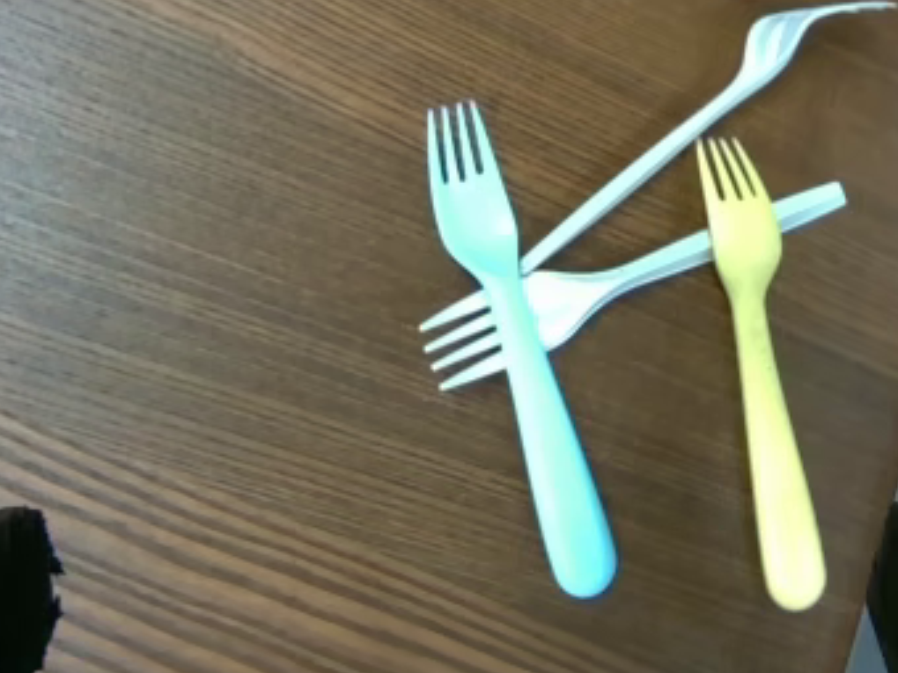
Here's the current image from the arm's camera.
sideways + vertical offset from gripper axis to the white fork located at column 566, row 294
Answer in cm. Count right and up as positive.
[3.2, -6.1]
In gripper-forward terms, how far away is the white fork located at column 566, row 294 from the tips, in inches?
6.6
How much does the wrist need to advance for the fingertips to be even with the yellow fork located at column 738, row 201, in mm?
196
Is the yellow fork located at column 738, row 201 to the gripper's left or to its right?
right
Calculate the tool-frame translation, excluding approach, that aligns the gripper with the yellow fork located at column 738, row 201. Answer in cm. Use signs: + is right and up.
[9.2, -4.1]
